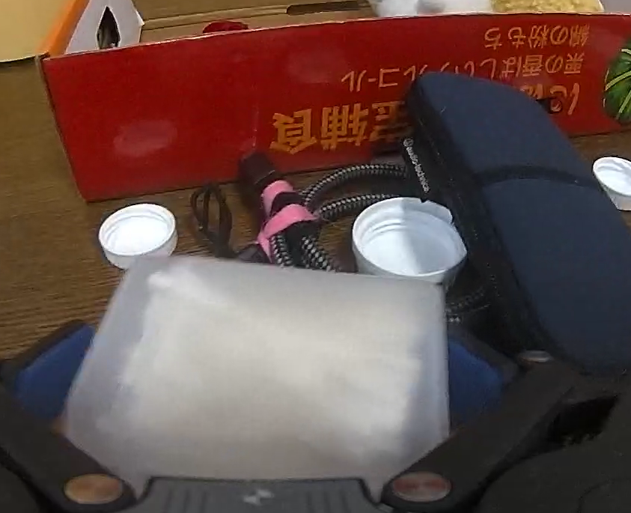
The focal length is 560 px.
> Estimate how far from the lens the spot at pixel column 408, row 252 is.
18.7 cm
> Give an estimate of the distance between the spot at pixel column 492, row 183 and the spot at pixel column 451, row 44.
8.0 cm
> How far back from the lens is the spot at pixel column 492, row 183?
16.7 cm
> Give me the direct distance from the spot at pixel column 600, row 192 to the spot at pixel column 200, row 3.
33.3 cm
